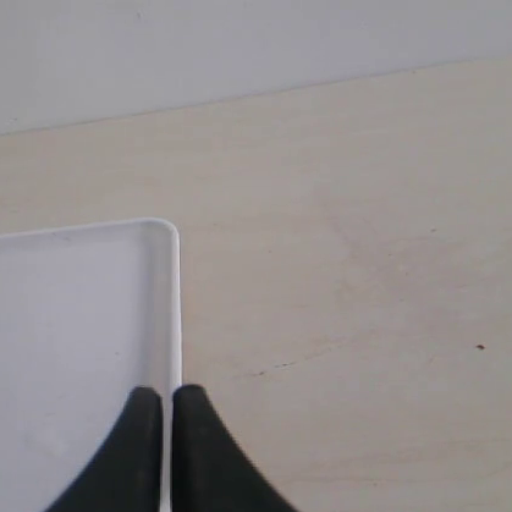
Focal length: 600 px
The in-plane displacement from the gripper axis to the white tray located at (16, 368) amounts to 96 mm to the left and 122 mm down.
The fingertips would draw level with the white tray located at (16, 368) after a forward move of 241 mm.
